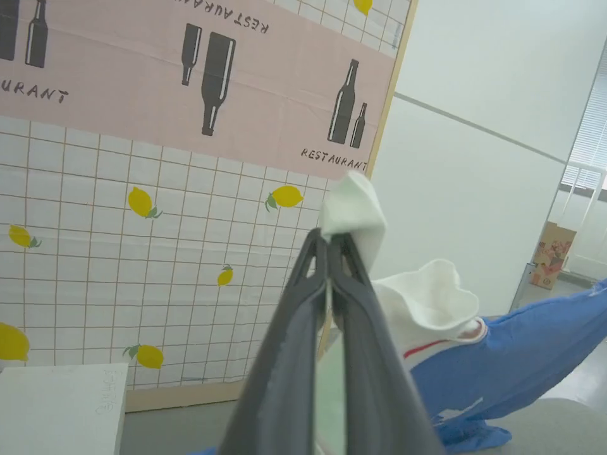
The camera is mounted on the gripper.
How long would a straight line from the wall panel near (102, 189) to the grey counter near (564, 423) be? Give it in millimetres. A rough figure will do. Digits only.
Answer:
870
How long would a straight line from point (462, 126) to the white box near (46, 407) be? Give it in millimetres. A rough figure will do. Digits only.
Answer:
1302
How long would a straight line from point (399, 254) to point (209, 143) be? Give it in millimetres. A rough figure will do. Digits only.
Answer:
785
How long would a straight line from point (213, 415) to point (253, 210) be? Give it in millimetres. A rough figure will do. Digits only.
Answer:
530
